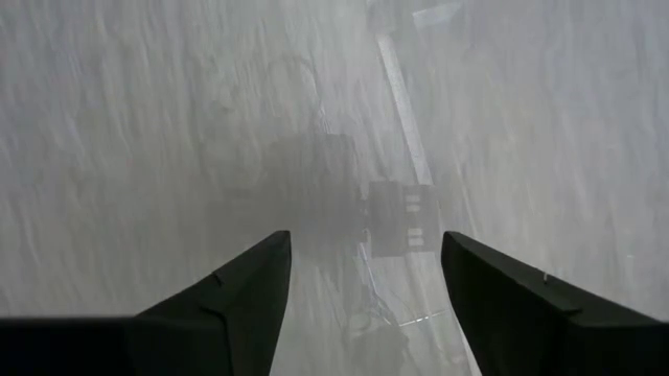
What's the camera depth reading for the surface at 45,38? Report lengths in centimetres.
14.3 cm.

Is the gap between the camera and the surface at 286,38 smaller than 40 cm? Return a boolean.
True

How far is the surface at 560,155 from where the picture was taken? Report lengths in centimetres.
15.8 cm.

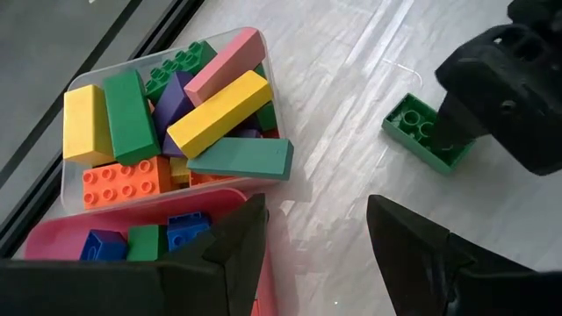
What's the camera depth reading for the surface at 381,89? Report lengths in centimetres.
26.7 cm.

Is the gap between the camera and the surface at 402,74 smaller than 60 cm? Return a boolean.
True

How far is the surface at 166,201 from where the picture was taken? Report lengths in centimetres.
21.1 cm.

